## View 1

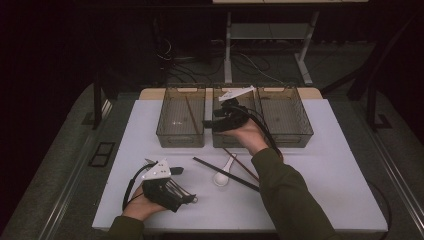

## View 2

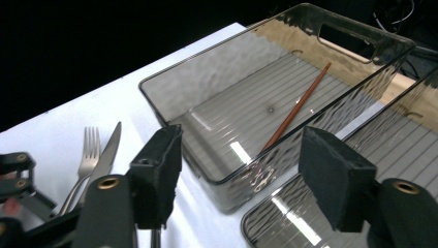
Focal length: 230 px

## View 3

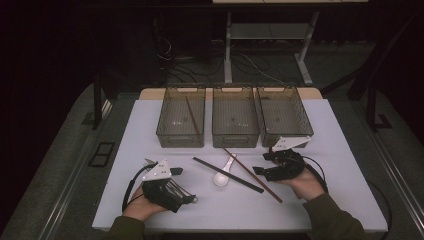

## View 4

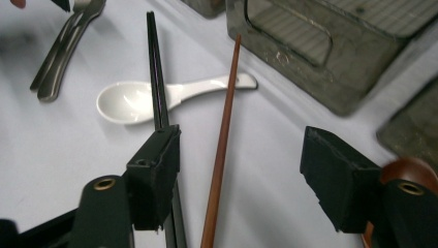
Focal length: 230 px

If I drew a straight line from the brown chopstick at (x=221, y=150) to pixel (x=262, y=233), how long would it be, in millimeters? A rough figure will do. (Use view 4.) 62
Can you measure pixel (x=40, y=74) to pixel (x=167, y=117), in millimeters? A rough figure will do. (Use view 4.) 161
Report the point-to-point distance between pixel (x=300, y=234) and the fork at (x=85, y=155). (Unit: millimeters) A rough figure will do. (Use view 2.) 259
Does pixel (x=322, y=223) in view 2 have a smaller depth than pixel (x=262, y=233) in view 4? no
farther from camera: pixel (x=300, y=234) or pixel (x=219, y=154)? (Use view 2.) pixel (x=219, y=154)
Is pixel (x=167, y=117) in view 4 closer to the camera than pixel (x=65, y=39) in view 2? yes
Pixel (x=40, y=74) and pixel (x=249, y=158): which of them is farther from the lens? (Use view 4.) pixel (x=40, y=74)
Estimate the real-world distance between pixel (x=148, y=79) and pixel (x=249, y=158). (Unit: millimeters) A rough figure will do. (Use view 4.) 128
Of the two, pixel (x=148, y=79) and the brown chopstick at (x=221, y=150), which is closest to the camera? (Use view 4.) brown chopstick at (x=221, y=150)
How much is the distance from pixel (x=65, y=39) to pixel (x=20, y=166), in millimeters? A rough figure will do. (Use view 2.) 290
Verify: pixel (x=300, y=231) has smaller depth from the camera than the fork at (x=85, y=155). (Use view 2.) yes
